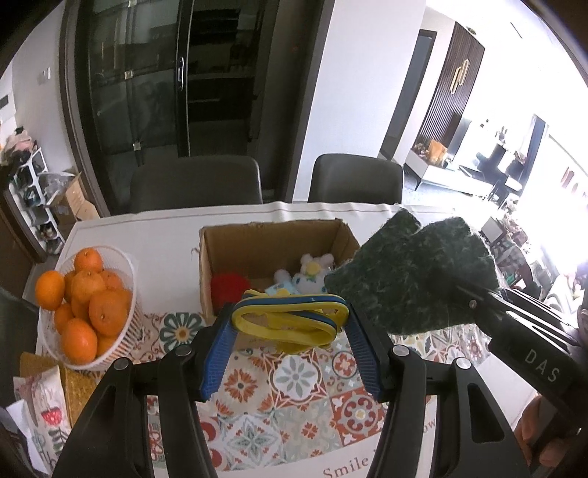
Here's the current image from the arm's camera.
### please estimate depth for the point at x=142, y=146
1136 millimeters

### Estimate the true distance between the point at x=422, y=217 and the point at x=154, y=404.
912 millimeters

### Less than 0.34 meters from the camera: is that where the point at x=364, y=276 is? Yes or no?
yes

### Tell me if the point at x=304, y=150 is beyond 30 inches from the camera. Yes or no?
yes

